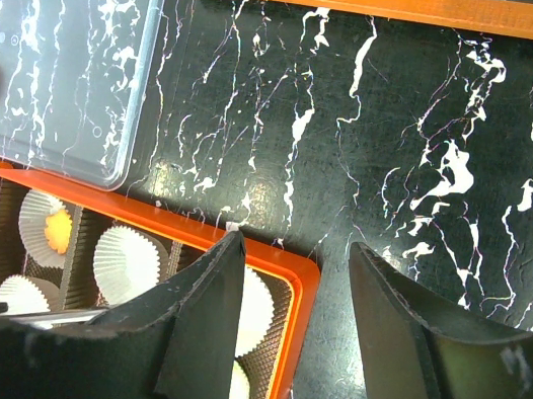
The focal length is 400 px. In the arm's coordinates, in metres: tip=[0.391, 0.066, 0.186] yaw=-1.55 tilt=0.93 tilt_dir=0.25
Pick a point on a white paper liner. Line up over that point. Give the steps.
White paper liner: pixel (257, 309)
Spot straight below the gripper: (360, 227)
Gap right in the picture ≈ -0.076 m
Gap up in the picture ≈ -0.062 m
Picture right, in the arm's axes = (cos(yaw), sin(yaw)) = (cos(-1.55), sin(-1.55)) = (0.021, -1.000)
Picture up, in the arm's axes = (-sin(yaw), cos(yaw)) = (1.000, 0.021)
Move = gap right * picture right + gap up * picture up = -0.076 * (0.021, -1.000) + (-0.062) * (1.000, 0.021) = (-0.064, 0.075) m
New position = tip + move = (0.391, 0.066) + (-0.064, 0.075) = (0.327, 0.141) m
Length of the move = sqrt((-0.064)^2 + 0.075^2) = 0.099 m
Already lined up (within 0.02 m)? 0.099 >= 0.02, so no
